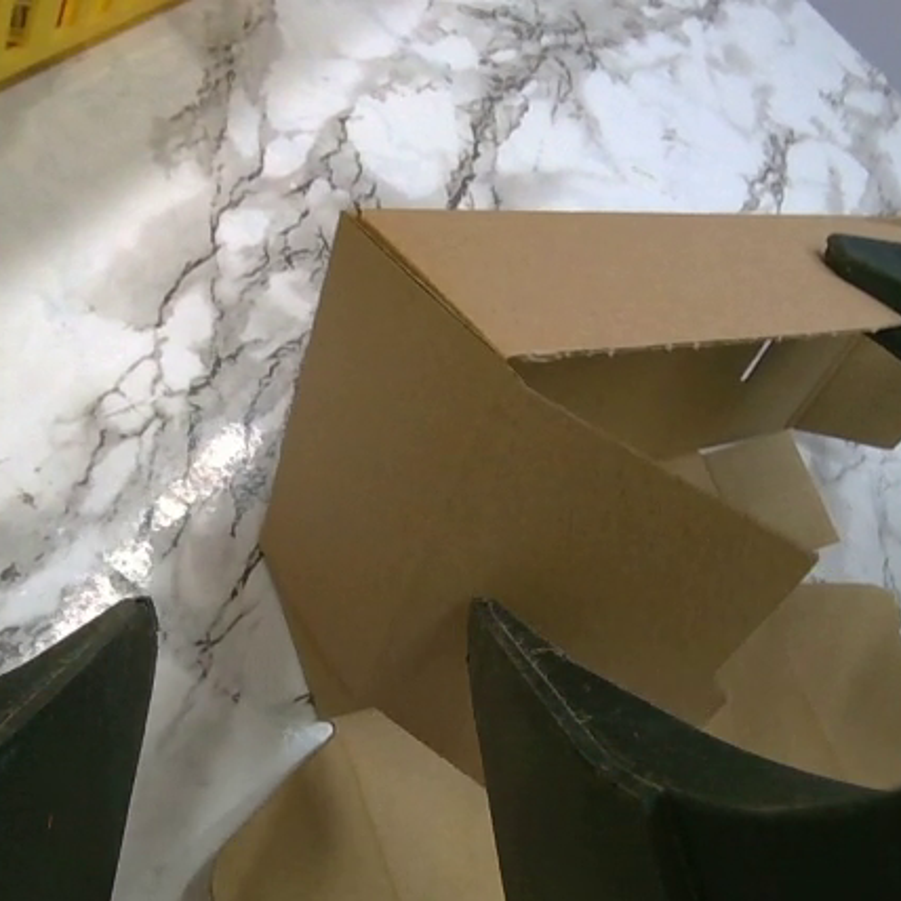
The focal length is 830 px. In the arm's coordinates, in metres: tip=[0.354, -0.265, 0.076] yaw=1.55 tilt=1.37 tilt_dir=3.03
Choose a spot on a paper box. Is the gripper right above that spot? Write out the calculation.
Paper box: at (449, 453)
Where the gripper would land: (222, 695)
Gap right in the picture ≈ 0.015 m
Gap up in the picture ≈ 0.024 m
Picture right, in the arm's axes = (cos(yaw), sin(yaw)) = (cos(1.55), sin(1.55)) = (0.021, 1.000)
Picture up, in the arm's axes = (-sin(yaw), cos(yaw)) = (-1.000, 0.021)
Move = gap right × picture right + gap up × picture up = 0.015 × (0.021, 1.000) + 0.024 × (-1.000, 0.021) = (-0.024, 0.016) m
Target = tip + move = (0.354, -0.265) + (-0.024, 0.016) = (0.330, -0.249) m
Distance to move = √((-0.024)² + 0.016²) = 0.029 m
Lined up (within 0.02 m)? 0.029 ≥ 0.02, so no
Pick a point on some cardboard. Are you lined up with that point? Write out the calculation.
Cardboard: at (354, 889)
Where the gripper would land: (222, 695)
Gap right in the picture ≈ 0.035 m
Gap up in the picture ≈ -0.041 m
Picture right, in the arm's axes = (cos(yaw), sin(yaw)) = (cos(1.55), sin(1.55)) = (0.021, 1.000)
Picture up, in the arm's axes = (-sin(yaw), cos(yaw)) = (-1.000, 0.021)
Move = gap right × picture right + gap up × picture up = 0.035 × (0.021, 1.000) + (-0.041) × (-1.000, 0.021) = (0.042, 0.034) m
Target = tip + move = (0.354, -0.265) + (0.042, 0.034) = (0.396, -0.231) m
Distance to move = √(0.042² + 0.034²) = 0.054 m
Lined up (within 0.02 m)? 0.054 ≥ 0.02, so no
